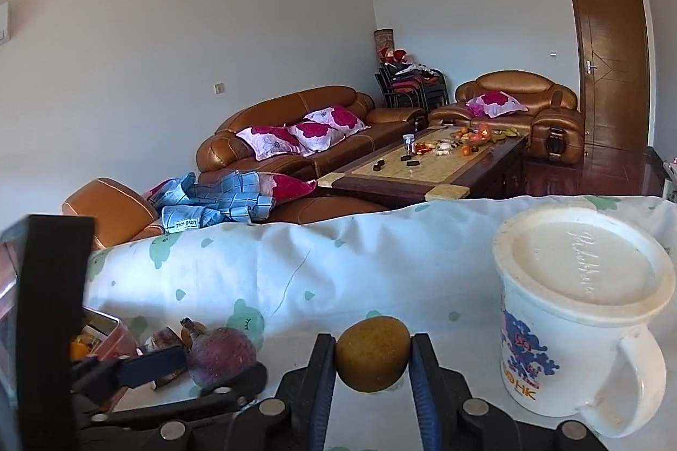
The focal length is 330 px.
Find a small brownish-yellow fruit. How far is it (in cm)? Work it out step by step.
Location: (373, 350)
Edge pixels: (335, 352), (408, 355)
Size in the image = sqrt((408 - 335)**2 + (355 - 352)**2) = 73 px
Real size ~ 2.5 cm
Depth = focal length * real size / size in the image = 330 * 2.5 / 73 = 11.3 cm
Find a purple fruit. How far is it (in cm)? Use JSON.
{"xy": [220, 352], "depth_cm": 19.8}
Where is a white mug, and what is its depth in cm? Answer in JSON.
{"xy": [586, 279], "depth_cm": 13.1}
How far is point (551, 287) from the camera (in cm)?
12.9
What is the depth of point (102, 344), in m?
0.206
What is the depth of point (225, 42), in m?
2.305
